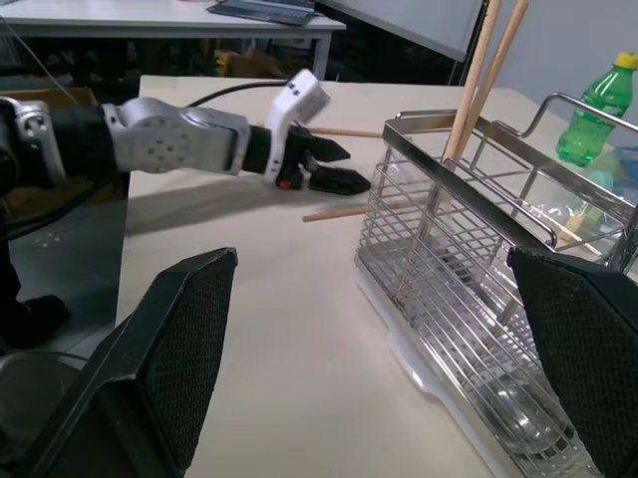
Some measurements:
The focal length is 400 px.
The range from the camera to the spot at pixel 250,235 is 0.37 metres.
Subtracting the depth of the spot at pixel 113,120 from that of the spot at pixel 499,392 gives -0.12 metres.
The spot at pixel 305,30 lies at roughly 1.30 metres from the camera.
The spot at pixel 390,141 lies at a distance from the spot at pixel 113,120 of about 0.23 metres.
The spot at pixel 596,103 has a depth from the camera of 0.54 metres.
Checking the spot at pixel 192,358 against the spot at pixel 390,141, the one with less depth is the spot at pixel 192,358.
